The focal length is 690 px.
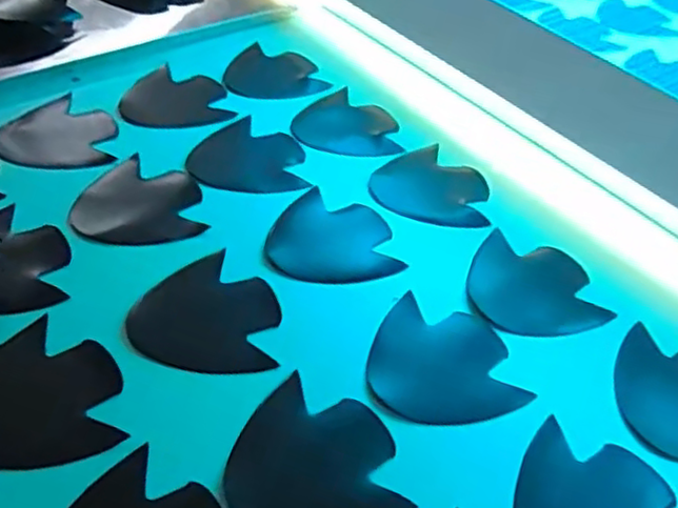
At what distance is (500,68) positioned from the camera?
1573 mm

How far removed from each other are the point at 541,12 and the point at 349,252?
3.143 feet

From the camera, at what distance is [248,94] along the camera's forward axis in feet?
4.149

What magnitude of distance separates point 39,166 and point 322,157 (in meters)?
0.442

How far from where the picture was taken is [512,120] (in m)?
1.333

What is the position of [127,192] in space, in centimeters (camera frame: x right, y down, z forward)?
(-31.4, -9.1, 101.9)

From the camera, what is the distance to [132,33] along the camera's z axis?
4.423 ft

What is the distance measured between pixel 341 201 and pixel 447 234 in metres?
0.166

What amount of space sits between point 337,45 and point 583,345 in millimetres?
811

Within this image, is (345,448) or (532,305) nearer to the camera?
(345,448)

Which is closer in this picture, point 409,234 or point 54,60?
point 409,234

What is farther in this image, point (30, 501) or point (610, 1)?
point (610, 1)

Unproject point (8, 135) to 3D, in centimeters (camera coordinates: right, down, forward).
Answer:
(-52.2, -18.8, 107.8)

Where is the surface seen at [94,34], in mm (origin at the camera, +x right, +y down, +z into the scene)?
(-465, -418, 1301)

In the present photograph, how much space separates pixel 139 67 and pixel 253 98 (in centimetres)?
22.4

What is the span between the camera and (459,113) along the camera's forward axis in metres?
1.339

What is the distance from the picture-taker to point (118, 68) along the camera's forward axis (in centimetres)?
125.7

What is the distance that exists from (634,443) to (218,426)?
0.484 meters

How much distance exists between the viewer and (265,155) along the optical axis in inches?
43.81

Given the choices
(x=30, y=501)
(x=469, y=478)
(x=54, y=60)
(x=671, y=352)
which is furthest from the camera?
(x=54, y=60)

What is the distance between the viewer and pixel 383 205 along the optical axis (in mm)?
1057

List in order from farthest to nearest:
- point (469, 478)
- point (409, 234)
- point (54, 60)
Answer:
point (54, 60) > point (409, 234) > point (469, 478)

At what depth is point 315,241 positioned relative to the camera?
3.230ft
